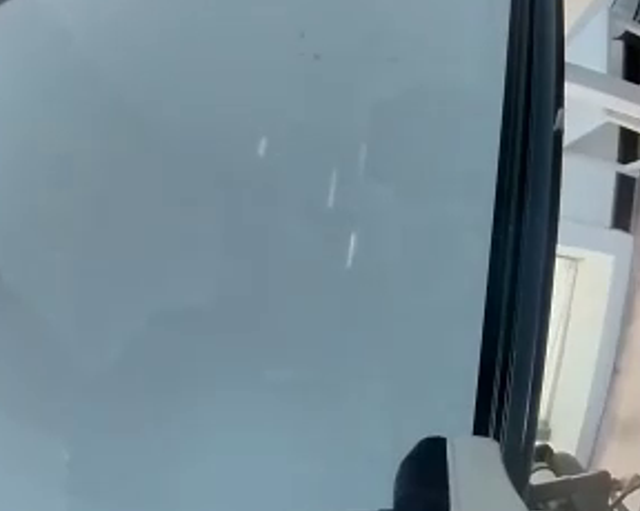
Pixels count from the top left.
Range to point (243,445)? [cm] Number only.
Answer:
15.9
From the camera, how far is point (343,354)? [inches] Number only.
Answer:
6.0
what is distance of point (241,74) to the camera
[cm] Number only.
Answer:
19.5
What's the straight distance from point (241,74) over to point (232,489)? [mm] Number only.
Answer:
216
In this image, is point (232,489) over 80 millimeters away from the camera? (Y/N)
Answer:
Y
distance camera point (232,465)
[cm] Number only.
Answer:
15.9
